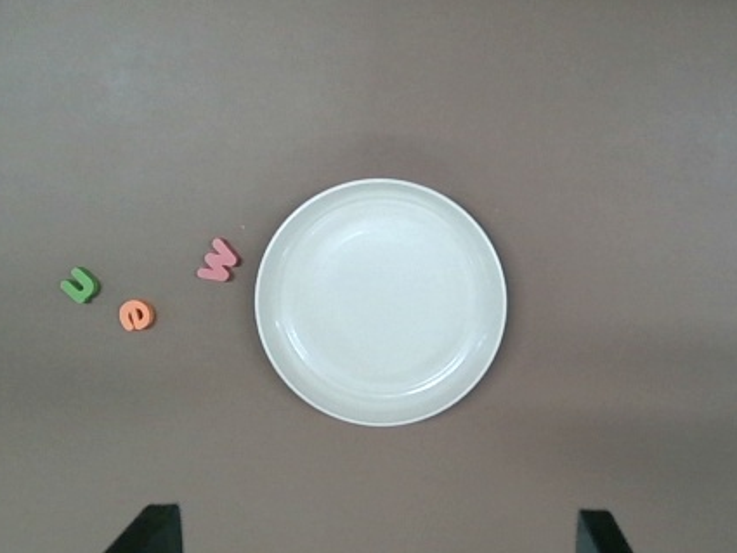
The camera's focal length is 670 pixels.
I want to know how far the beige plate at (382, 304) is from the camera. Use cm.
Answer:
55.2
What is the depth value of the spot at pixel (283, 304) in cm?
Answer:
55.5
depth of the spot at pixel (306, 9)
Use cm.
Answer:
53.7
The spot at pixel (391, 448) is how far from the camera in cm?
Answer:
57.8
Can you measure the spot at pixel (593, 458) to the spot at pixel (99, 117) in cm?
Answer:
50.1
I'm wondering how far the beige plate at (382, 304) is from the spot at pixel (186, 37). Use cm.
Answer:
26.5
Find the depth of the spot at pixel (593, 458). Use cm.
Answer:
55.9
